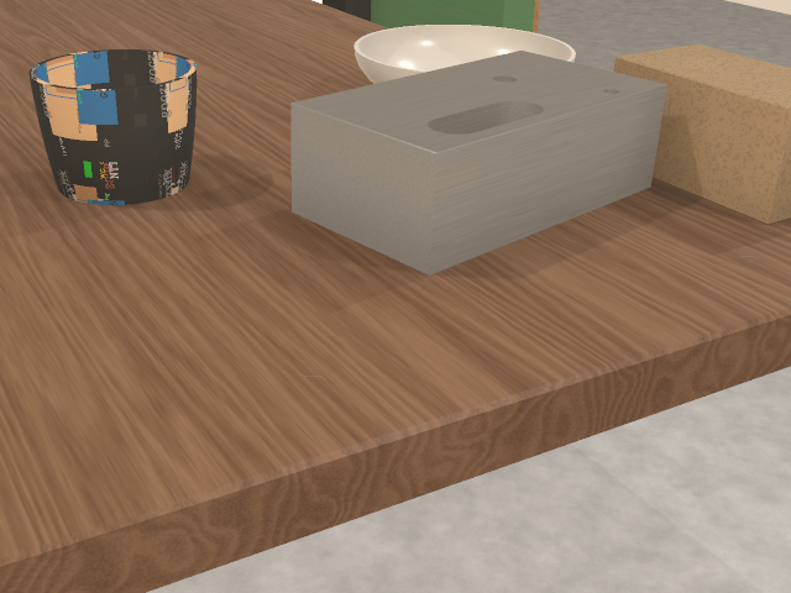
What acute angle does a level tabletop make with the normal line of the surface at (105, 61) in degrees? 2 deg
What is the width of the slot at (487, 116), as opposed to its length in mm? 24 millimetres
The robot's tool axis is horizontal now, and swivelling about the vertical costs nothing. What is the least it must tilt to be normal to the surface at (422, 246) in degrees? 0 deg
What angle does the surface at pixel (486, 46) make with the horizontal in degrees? 57 deg
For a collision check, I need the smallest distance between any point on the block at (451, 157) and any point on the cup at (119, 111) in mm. 57 millimetres
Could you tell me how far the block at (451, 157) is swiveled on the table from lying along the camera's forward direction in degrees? 45 deg
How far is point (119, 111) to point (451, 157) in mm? 161 millimetres
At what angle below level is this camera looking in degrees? 27 deg
